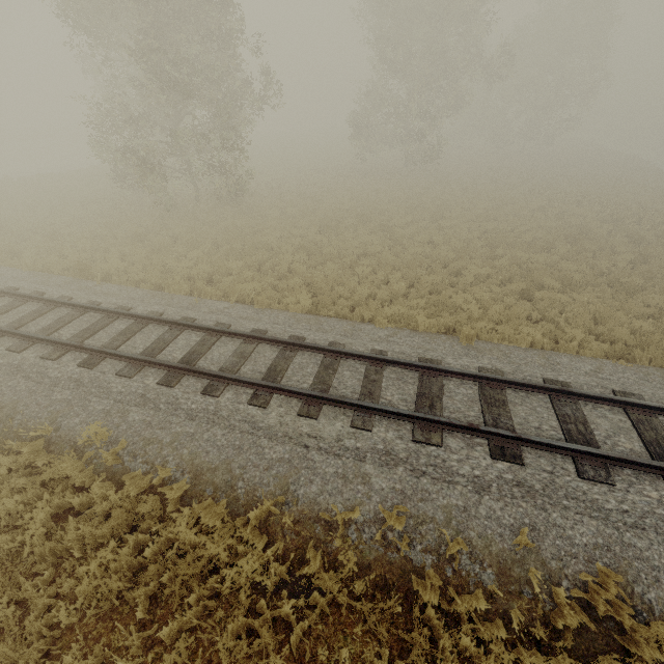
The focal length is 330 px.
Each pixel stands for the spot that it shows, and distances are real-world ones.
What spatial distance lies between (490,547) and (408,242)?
12.9 meters

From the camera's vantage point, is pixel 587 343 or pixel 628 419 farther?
pixel 587 343

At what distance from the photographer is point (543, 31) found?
101 feet

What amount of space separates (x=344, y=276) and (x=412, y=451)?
25.3 ft

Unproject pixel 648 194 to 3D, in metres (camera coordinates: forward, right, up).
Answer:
(23.70, 22.63, 9.81)

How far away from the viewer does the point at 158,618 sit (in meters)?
4.57

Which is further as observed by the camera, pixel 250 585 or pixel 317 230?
pixel 317 230

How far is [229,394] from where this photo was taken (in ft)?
23.1

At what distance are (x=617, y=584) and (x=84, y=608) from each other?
7.39m

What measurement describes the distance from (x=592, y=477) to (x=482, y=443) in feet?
5.62

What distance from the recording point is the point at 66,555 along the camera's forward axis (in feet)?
16.9

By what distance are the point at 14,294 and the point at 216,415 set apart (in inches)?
337

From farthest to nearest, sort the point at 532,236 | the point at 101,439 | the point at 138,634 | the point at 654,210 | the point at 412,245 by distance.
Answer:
the point at 654,210 → the point at 532,236 → the point at 412,245 → the point at 101,439 → the point at 138,634

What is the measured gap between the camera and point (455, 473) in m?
5.71

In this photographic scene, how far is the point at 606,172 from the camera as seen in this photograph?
30.2 meters

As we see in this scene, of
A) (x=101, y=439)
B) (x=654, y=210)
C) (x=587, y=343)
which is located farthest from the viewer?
(x=654, y=210)

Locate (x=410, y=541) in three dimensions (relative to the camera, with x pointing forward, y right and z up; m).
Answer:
(5.05, 1.19, -3.18)

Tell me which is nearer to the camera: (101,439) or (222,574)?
(222,574)

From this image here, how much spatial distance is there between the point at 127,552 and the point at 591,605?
6546mm

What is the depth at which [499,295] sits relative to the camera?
11.7m

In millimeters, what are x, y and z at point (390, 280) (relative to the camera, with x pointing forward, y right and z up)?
(12406, 2190, 1919)

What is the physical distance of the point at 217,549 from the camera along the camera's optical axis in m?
4.87

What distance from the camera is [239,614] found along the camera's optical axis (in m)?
4.45
